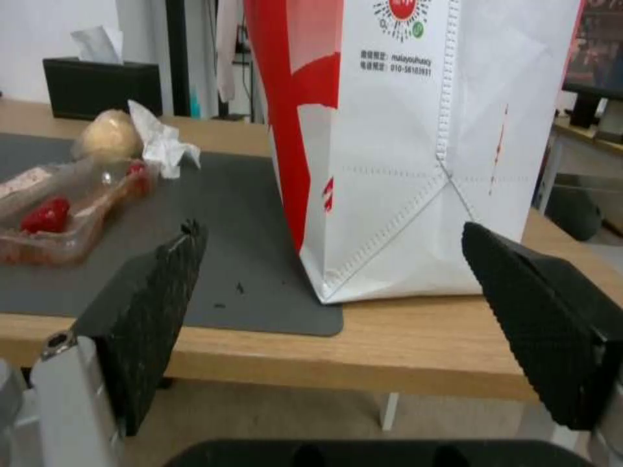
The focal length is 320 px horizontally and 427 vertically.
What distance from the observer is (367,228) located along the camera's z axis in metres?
0.284

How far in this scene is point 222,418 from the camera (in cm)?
112.9

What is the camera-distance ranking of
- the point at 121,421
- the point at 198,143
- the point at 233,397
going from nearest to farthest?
the point at 121,421 < the point at 198,143 < the point at 233,397

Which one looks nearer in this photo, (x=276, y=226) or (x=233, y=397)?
(x=276, y=226)

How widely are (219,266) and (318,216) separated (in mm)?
133

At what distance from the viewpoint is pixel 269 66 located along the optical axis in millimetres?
282

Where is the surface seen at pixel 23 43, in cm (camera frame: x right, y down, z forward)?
(-72.7, -35.8, 80.1)

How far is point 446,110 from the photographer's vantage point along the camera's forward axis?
261 mm

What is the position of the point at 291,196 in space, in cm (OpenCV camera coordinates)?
(-1.9, -2.5, 30.2)

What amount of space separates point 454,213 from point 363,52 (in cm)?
13.7

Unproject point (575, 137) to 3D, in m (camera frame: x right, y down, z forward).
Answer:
(0.971, -0.262, 1.150)

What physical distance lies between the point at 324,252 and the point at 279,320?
62 millimetres

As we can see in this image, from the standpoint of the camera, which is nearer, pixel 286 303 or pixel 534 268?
pixel 534 268

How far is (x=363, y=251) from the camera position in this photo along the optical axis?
0.953ft

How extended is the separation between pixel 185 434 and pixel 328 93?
111.1 centimetres

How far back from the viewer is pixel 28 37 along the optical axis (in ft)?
2.613

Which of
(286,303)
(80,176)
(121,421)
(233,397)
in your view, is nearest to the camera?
(121,421)

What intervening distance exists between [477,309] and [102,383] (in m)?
0.332

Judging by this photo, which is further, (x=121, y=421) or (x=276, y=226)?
(x=276, y=226)

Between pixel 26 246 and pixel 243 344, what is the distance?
230 mm

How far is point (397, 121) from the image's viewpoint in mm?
259

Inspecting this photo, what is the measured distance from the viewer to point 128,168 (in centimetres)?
46.1

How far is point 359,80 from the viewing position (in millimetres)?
249
